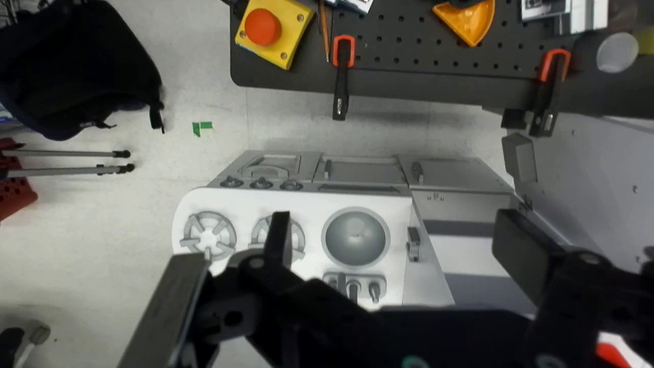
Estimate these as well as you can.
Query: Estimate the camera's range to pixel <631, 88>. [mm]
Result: 500 mm
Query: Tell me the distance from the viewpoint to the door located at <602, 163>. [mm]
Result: 508 mm
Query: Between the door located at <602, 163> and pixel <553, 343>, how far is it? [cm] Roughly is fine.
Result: 55 cm
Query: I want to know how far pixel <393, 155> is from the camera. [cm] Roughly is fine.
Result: 132 cm
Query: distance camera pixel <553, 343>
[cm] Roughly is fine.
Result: 7 cm
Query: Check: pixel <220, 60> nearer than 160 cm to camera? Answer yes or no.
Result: Yes
